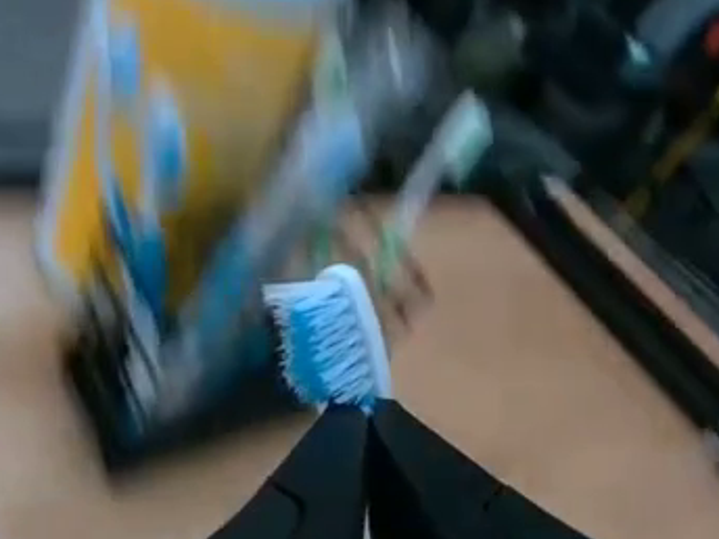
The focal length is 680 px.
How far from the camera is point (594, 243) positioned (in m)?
0.739

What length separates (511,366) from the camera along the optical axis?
520 millimetres

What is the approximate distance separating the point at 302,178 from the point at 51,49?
2.259 m

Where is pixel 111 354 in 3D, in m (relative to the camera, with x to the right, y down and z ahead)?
(-0.120, 0.041, 0.315)

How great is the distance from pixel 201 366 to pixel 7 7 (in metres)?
2.398

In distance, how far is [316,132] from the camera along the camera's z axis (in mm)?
237

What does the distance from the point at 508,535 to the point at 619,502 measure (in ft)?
1.469

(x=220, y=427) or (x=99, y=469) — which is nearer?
(x=99, y=469)

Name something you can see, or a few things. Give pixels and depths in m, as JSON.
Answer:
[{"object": "blue toothbrush", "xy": [327, 337], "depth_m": 0.111}]

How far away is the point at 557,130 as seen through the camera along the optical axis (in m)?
3.340

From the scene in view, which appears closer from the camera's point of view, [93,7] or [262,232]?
[262,232]

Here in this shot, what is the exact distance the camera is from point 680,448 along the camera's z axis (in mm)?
549

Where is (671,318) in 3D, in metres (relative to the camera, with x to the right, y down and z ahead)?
(0.307, 0.050, 0.697)

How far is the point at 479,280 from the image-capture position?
1.944ft

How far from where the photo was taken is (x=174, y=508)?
301 millimetres

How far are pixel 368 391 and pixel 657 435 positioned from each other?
0.506 metres

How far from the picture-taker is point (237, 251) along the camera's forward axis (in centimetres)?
26.5

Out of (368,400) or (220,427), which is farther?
(220,427)
